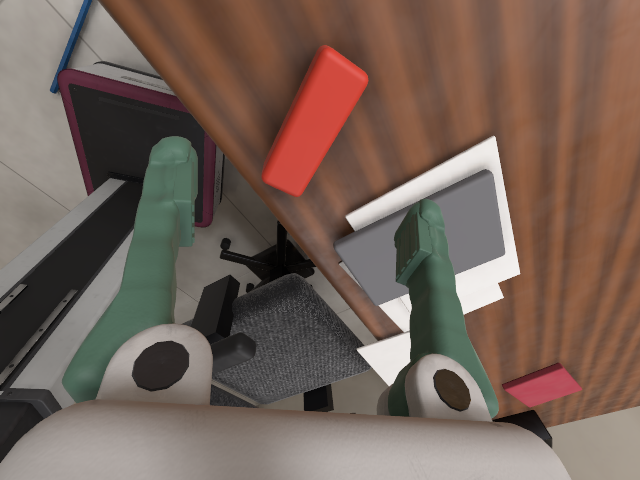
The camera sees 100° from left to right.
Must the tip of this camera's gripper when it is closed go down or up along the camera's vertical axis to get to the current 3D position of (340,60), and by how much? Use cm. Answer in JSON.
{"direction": "up", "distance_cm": 12.9}

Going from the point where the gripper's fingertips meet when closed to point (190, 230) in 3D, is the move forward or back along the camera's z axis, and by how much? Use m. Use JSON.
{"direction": "back", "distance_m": 0.036}

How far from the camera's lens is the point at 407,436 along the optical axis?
4.4 cm

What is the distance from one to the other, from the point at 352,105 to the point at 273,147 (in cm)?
8.9

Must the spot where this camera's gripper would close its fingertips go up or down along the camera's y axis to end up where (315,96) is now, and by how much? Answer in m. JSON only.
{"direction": "up", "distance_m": 0.107}

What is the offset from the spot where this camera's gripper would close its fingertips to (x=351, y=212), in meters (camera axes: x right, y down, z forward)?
(0.048, -0.015, 0.234)

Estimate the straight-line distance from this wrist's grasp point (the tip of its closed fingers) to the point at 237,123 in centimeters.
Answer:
20.8

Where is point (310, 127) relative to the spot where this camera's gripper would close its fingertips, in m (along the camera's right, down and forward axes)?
(-0.003, -0.086, 0.125)

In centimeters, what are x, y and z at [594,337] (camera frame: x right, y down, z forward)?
(66.2, 23.5, 65.5)

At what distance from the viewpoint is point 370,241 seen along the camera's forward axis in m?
0.376

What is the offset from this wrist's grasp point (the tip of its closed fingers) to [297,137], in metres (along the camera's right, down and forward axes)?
(-0.016, -0.078, 0.130)

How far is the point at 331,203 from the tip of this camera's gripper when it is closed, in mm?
234

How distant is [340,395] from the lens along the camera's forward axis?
2.194m

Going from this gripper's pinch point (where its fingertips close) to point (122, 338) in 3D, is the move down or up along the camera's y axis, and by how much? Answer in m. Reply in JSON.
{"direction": "down", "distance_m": 0.042}

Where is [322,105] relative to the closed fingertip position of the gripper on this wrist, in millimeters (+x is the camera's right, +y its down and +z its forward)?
(8, -101, 114)

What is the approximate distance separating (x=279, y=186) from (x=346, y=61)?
132 mm

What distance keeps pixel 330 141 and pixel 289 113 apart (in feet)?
0.157

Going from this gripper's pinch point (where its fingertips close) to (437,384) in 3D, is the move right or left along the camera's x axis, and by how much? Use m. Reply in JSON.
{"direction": "right", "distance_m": 0.034}

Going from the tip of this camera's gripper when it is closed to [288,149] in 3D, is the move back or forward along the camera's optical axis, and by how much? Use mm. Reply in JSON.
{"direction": "forward", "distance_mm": 136}

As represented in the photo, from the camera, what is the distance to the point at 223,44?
251mm
